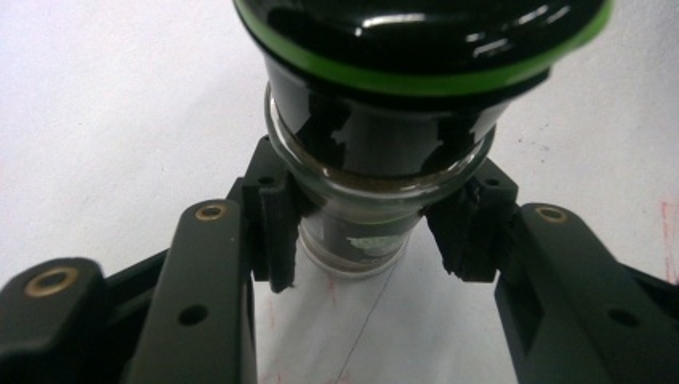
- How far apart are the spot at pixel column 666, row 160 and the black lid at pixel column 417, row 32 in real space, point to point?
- approx 0.182 m
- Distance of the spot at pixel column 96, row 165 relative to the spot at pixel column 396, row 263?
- Looks like 0.128 m.
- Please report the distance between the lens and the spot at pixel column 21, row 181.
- About 0.139 m from the camera.
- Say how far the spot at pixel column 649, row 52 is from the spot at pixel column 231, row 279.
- roughly 0.231 m
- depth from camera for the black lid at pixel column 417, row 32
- Close to 0.030 m.
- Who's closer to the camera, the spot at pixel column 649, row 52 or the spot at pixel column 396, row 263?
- The spot at pixel column 396, row 263 is the nearer one.
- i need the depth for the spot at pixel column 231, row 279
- 0.047 m.
